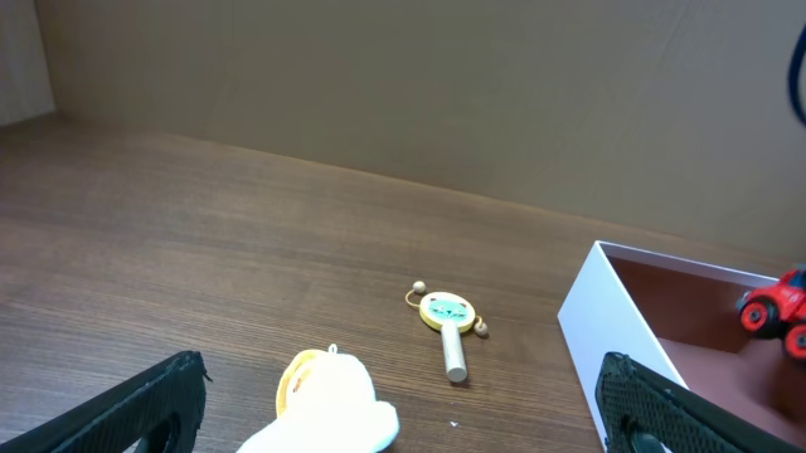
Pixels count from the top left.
Would lining up on the red toy fire truck mean heading right? Answer: Yes
Determine the axial distance between the fingertips and the red toy fire truck. Answer: Still 7.2 inches.
